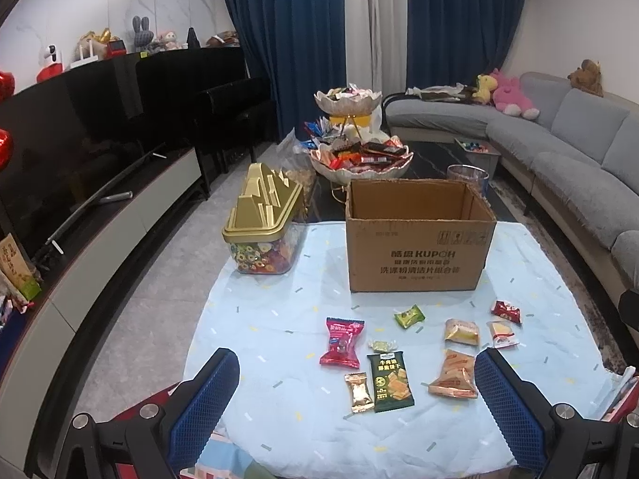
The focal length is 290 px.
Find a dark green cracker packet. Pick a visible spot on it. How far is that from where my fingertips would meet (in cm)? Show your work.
Where the fingertips would meet: pixel (356, 344), depth ≈ 13.1 cm
Dark green cracker packet: pixel (392, 391), depth ≈ 35.5 cm
Forward = object depth - fingertip depth = 35.5 - 13.1 = 22.4 cm
Right of the fingertips ≈ 4.7 cm
Down from the fingertips ≈ 12.7 cm
Total distance = √(forward² + right² + down²) = √(22.4² + 4.7² + 12.7²) = 26.2 cm
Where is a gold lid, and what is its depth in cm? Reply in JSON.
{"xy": [265, 207], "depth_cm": 49.2}
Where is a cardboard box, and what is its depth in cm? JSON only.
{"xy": [416, 235], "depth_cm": 41.7}
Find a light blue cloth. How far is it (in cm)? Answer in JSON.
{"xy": [288, 410], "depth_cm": 34.4}
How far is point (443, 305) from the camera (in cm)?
47.7
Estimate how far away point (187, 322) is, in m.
0.97
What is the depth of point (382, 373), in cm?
37.5
